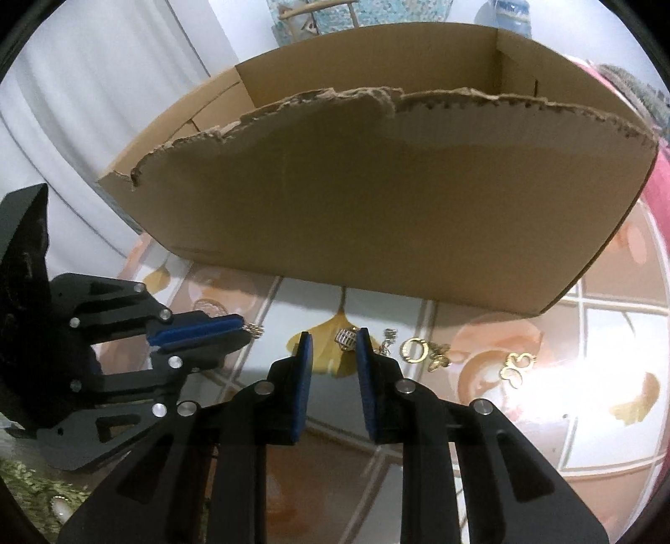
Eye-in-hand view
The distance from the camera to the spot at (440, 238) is 8.6 centimeters.
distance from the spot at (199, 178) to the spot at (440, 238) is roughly 9.8 centimeters
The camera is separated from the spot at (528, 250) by 7.3 centimeters.
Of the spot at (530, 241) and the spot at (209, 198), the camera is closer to the spot at (530, 241).
